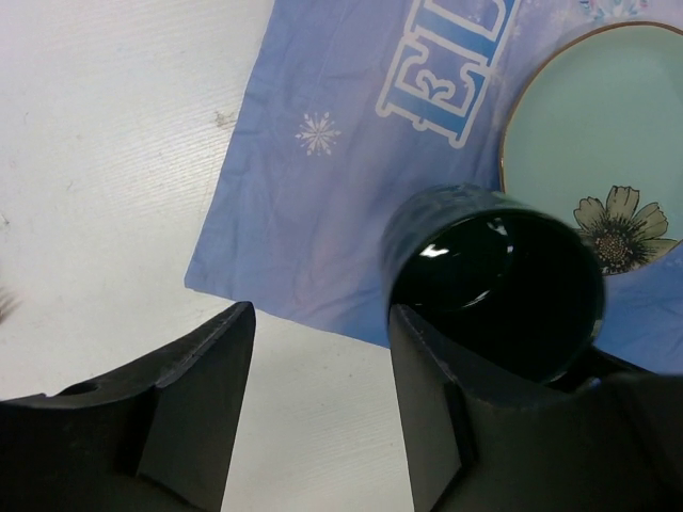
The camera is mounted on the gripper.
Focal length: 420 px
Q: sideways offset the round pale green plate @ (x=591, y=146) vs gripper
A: 21.6 centimeters right.
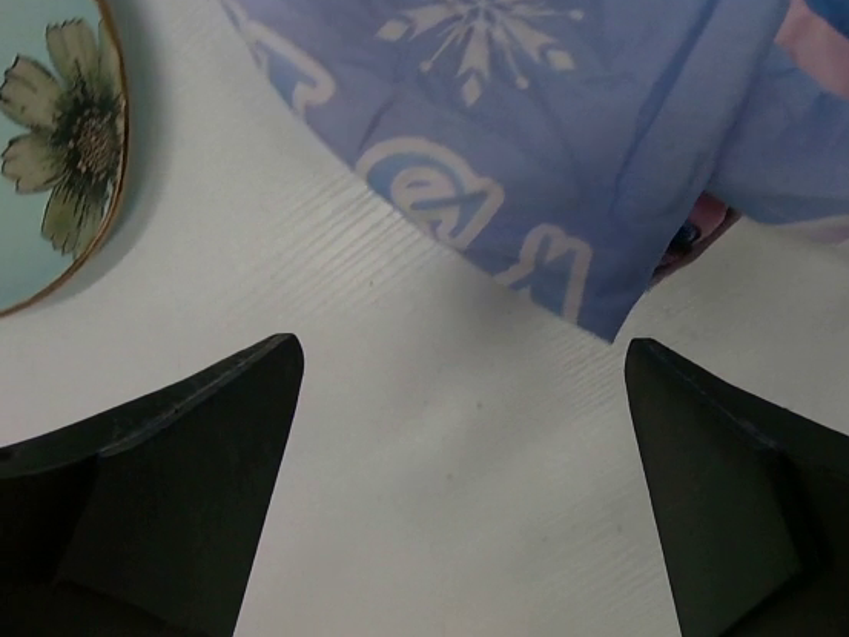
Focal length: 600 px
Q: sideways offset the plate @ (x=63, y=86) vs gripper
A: 17.9 centimeters left.
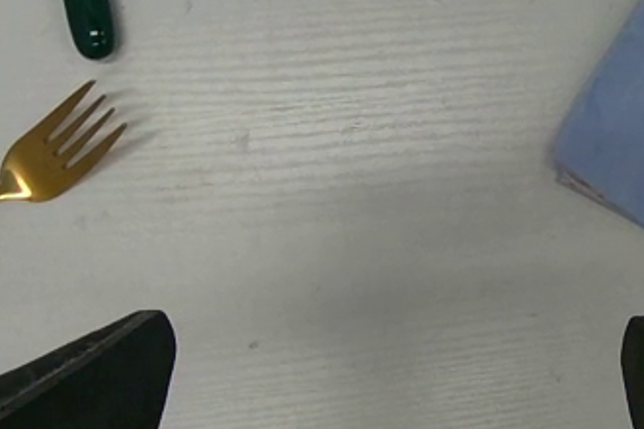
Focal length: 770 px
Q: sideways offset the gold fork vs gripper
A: 12.7 centimeters left.
